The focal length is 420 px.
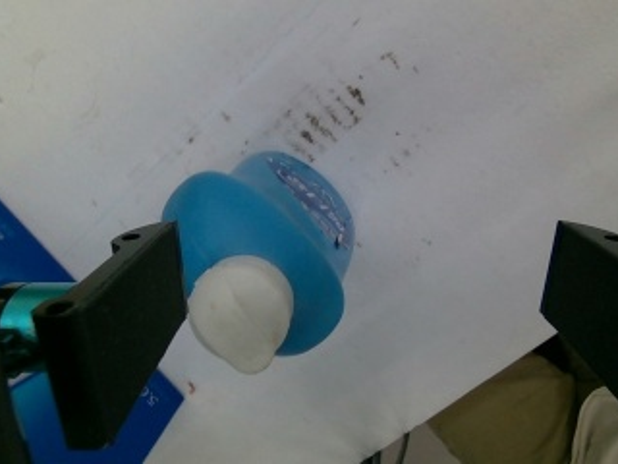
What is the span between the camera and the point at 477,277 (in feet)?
1.034

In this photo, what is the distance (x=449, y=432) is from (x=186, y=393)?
1.035 feet

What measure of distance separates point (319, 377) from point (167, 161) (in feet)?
0.695

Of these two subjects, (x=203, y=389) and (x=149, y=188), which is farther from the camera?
(x=203, y=389)

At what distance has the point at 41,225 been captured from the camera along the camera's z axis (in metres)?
0.344

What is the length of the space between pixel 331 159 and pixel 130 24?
0.171 meters

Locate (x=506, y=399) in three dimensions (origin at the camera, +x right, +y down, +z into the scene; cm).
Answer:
(23.1, 19.5, 47.7)

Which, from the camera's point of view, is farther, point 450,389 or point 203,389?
point 203,389

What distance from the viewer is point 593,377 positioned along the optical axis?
49.7cm

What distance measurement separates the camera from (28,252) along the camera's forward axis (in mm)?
330

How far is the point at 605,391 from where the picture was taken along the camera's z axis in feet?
1.481

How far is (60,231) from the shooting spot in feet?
1.125

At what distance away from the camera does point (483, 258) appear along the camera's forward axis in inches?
12.25

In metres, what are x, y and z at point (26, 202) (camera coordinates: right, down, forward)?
(-0.224, -0.024, 0.340)

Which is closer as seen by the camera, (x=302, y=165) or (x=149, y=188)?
(x=302, y=165)

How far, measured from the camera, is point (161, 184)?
325 mm

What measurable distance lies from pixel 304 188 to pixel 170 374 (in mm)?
223

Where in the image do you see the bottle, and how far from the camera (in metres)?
[269,258], 0.148 metres
